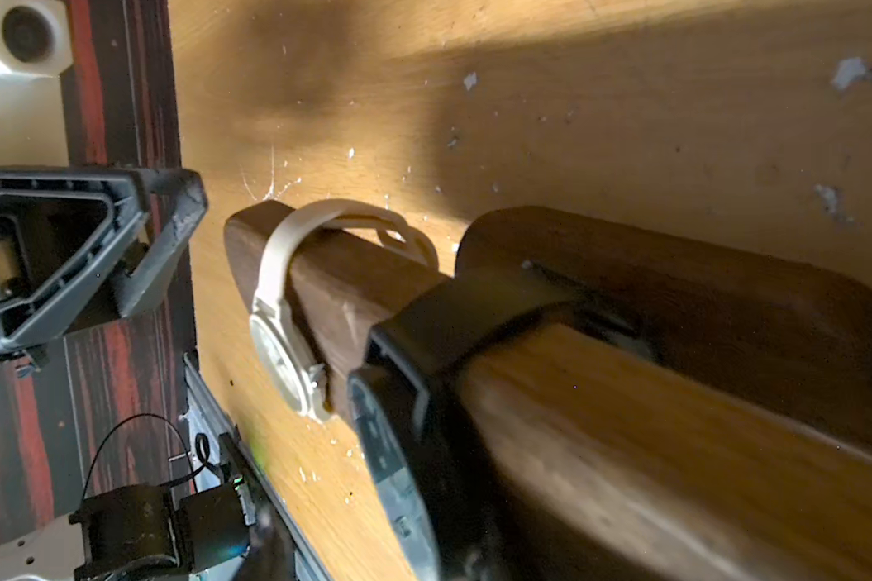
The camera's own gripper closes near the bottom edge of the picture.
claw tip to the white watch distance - 6.4 cm
